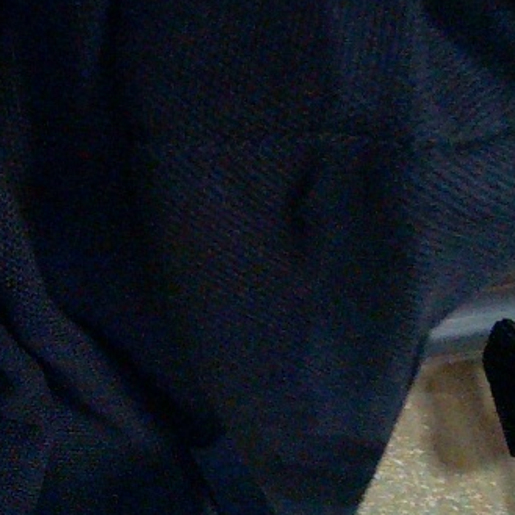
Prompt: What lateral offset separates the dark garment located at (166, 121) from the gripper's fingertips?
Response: 10 mm left.

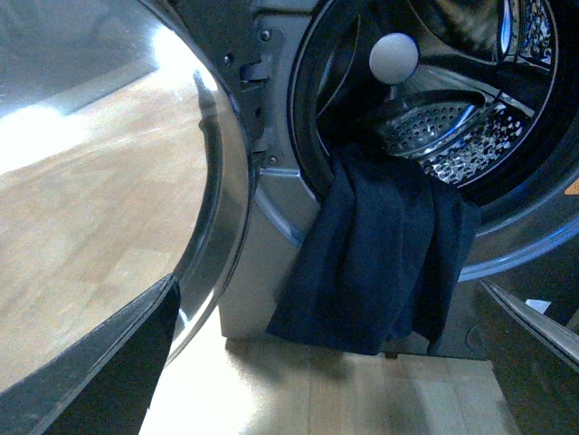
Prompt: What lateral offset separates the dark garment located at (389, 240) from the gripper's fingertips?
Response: 120 mm right.

